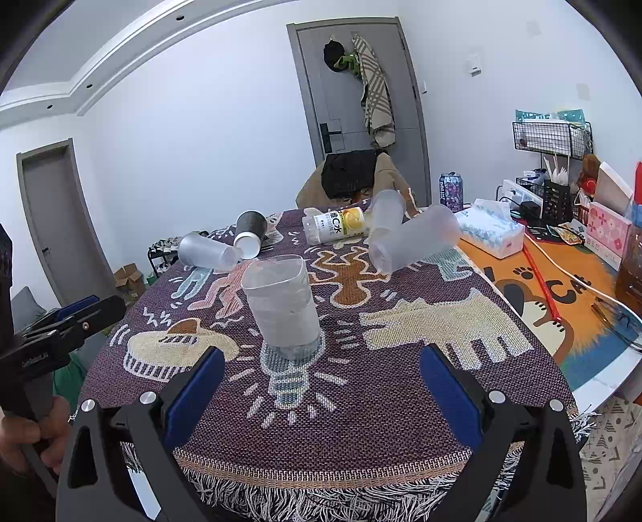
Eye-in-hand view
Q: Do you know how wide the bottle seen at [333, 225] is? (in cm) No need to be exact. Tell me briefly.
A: From the image, the width of the bottle seen at [333, 225] is estimated at 6 cm.
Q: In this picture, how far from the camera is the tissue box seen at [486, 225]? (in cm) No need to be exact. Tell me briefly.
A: The tissue box seen at [486, 225] has a depth from the camera of 38 cm.
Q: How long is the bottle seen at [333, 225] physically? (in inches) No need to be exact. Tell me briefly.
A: Tip to tip, the bottle seen at [333, 225] measures about 5 in.
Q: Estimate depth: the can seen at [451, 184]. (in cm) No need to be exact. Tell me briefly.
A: From where the picture was taken, the can seen at [451, 184] is about 52 cm away.
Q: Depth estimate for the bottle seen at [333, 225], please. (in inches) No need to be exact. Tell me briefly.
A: The distance between the lens and the bottle seen at [333, 225] is 20 in.
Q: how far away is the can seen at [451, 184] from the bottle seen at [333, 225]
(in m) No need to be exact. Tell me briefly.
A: The distance from the bottle seen at [333, 225] to the can seen at [451, 184] is 0.33 m.
